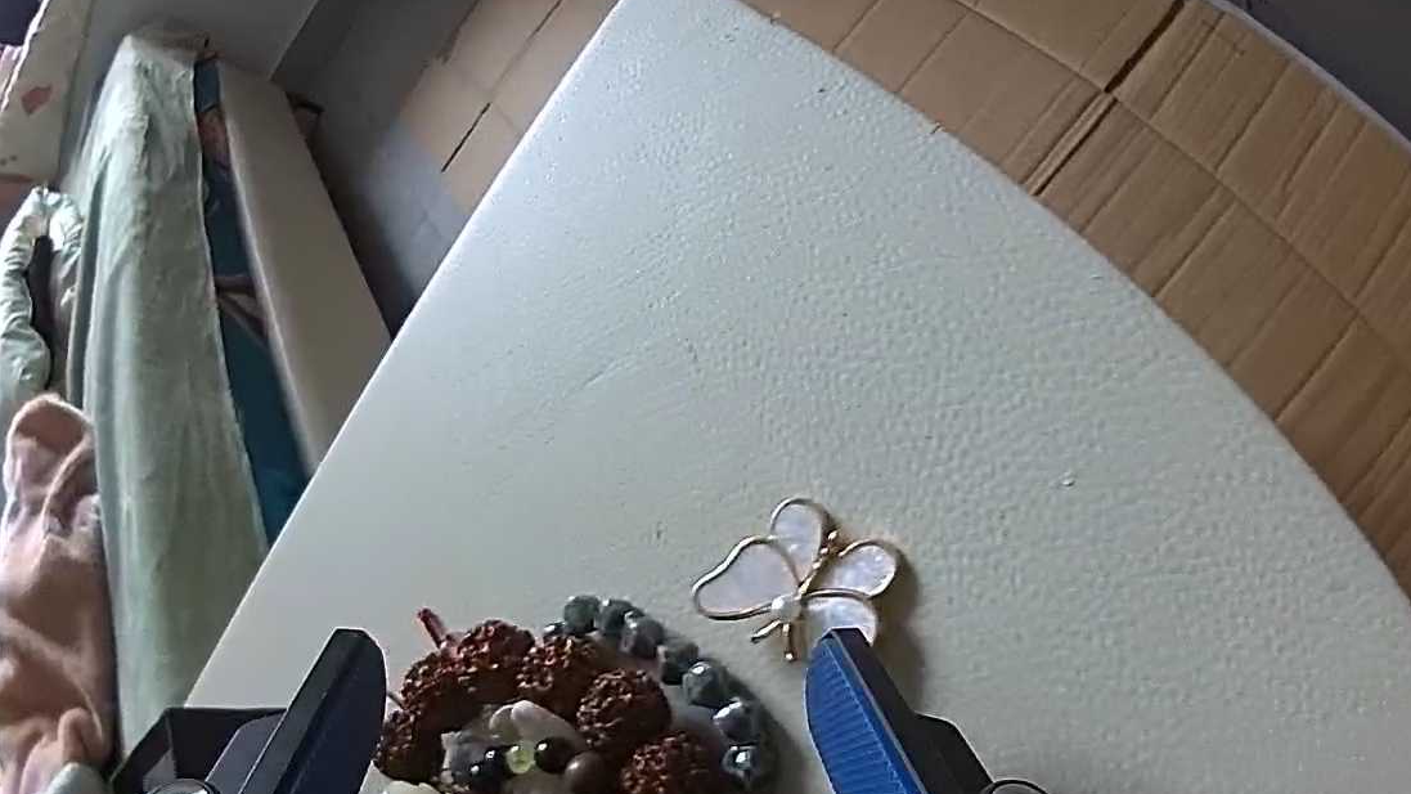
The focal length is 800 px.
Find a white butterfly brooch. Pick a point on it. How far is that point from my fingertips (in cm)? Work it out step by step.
Where the fingertips would meet: at (594, 661), depth ≈ 12.9 cm
White butterfly brooch: at (800, 575), depth ≈ 14.2 cm
Forward = object depth - fingertip depth = 14.2 - 12.9 = 1.3 cm
Right of the fingertips ≈ 3.8 cm
Down from the fingertips ≈ -1.2 cm
Distance = √(forward² + right² + down²) = √(1.3² + 3.8² + (-1.2)²) = 4.2 cm
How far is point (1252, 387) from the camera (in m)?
0.387
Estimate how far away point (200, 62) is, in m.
1.218
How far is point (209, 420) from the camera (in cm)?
60.8
